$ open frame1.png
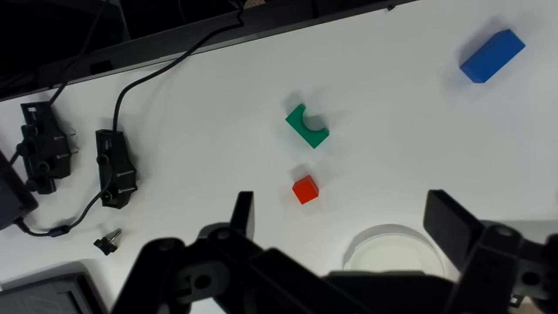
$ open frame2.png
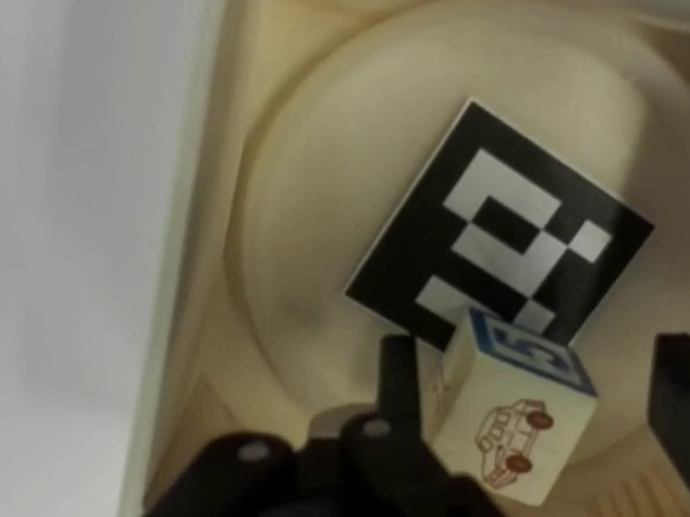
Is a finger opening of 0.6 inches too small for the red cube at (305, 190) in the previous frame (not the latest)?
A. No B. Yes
B. Yes
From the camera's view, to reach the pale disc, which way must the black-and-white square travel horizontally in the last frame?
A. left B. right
A. left
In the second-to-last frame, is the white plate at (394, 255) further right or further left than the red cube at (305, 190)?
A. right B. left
A. right
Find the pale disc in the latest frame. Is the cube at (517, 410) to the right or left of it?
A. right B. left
A. right
